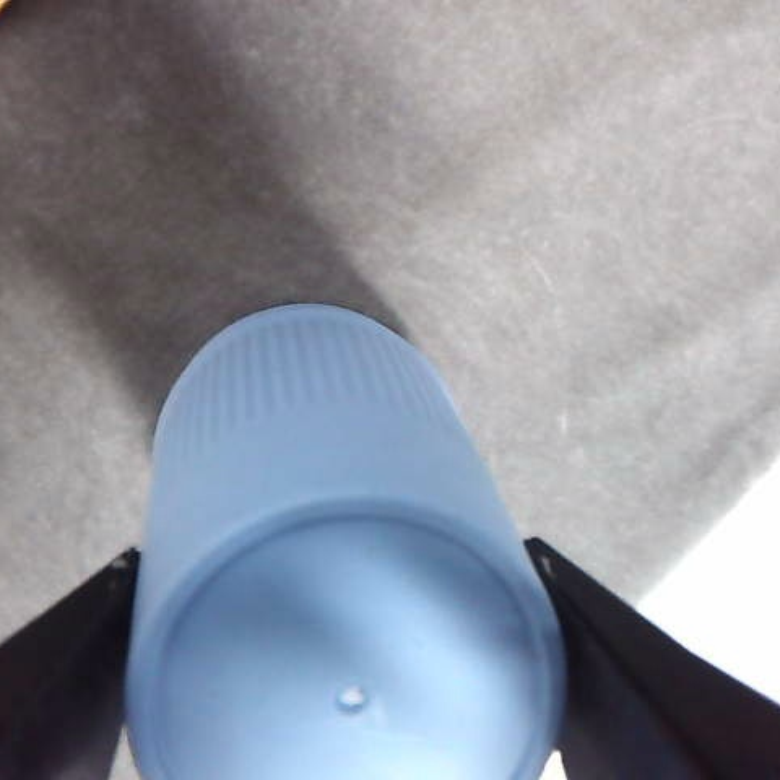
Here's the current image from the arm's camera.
How much space is there between your fingertips and the light blue ribbed cup seen at 343,621? Round it. Tell me briefly. -> Close to 3cm.
